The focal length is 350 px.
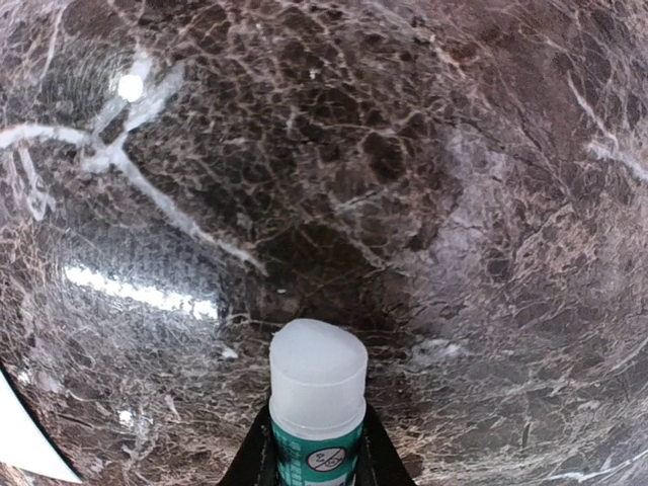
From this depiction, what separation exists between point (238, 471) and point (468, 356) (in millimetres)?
67

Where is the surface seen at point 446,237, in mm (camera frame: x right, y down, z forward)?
(30, -1, 76)

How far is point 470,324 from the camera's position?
0.08 meters

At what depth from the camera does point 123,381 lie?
0.09 meters

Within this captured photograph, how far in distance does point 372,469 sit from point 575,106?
99 mm

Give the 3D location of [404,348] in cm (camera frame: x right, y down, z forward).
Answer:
(2.3, 2.8, 8.6)

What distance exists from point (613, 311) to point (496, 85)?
85 mm

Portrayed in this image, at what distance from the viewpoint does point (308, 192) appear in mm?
73

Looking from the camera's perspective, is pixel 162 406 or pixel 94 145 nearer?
pixel 94 145

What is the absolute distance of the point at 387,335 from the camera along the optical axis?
0.279ft

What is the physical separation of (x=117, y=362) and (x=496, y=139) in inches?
4.66

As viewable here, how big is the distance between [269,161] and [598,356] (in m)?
0.13

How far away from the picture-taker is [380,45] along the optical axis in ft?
0.21

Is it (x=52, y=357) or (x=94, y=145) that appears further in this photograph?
(x=52, y=357)

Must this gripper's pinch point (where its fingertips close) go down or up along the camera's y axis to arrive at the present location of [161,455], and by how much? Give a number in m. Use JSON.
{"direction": "down", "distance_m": 0.026}

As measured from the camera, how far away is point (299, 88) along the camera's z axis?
66 millimetres

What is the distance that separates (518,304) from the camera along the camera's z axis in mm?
83

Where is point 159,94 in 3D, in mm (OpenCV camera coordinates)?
(-34, -32, 65)

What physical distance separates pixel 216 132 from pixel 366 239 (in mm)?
40

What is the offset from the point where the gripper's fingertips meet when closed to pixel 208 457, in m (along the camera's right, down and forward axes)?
(-0.038, 0.023, 0.009)

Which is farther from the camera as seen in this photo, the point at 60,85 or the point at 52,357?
the point at 52,357

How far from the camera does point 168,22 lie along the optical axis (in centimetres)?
6.0

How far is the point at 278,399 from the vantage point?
0.07 metres

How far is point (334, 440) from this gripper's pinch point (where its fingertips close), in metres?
0.03

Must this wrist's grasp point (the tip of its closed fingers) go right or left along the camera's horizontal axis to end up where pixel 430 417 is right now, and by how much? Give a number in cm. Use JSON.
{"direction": "right", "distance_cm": 3.6}
